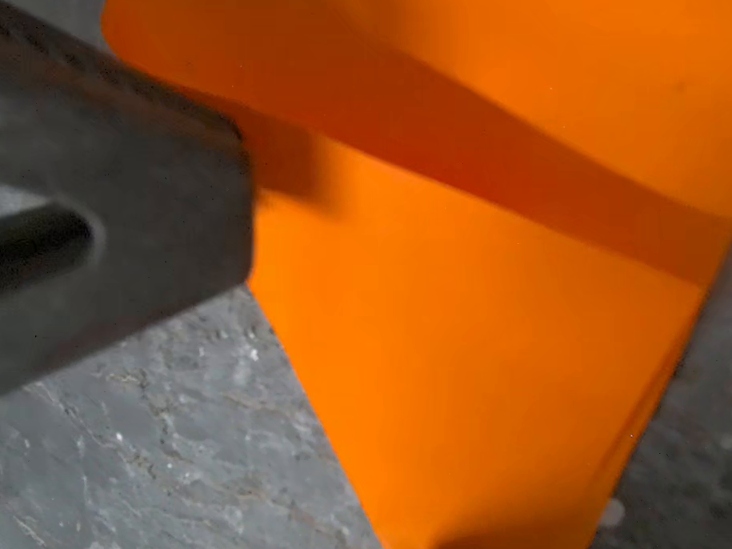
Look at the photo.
### What depth does the camera see the spot at <430, 444> at? Reply in plain English.
The spot at <430, 444> sits about 3.4 in away.

### What's the z-distance of the paper @ <527, 137> from the camera? Reply in plain English.
Its depth is about 2.5 in.

### What depth would a depth sensor at the camera report for the spot at <51, 518>? Reply in plain English.
Around 7.3 in.

### please estimate depth for the spot at <225, 393>
Reply in plain English.
That's 4.7 in.

